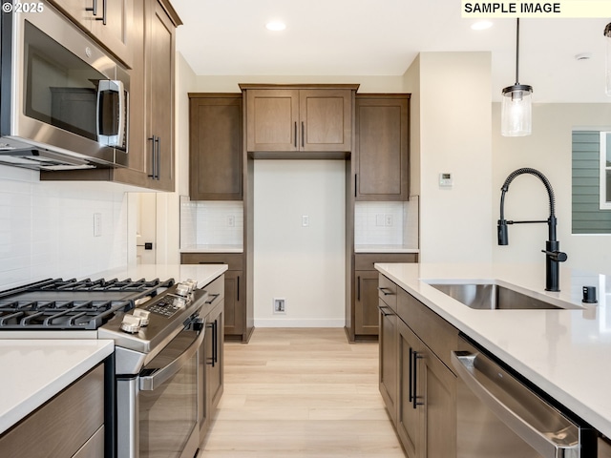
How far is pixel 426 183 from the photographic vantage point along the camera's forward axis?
12.2ft

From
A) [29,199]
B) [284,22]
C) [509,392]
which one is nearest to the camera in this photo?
[509,392]

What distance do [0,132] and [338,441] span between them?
2010 mm

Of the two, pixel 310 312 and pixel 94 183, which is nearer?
pixel 94 183

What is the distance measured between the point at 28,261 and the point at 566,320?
186 centimetres

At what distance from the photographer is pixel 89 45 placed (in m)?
1.38

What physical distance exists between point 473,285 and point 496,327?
3.02 ft

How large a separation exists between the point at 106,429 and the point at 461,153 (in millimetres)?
3481

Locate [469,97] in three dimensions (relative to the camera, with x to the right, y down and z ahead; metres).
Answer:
(1.45, -1.16, 3.71)

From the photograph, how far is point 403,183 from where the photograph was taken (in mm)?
4008

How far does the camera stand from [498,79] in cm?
443

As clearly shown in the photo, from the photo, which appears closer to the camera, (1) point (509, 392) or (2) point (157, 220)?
(1) point (509, 392)

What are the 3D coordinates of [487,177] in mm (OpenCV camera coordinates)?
(1618, -454, 3723)

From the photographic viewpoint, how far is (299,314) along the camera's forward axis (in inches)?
174

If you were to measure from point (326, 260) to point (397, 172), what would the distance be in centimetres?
117

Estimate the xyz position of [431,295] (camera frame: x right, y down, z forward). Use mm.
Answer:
(460, 243, 1535)

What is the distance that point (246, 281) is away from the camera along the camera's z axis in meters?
3.86

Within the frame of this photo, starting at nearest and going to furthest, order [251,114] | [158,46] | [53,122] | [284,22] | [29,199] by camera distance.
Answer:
[53,122] → [29,199] → [158,46] → [284,22] → [251,114]

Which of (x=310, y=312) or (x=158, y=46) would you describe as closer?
(x=158, y=46)

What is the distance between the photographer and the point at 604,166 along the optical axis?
17.2 feet

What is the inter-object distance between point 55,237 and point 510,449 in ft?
5.96

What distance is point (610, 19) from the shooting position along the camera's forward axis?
308 centimetres

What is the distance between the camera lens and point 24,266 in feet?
5.26
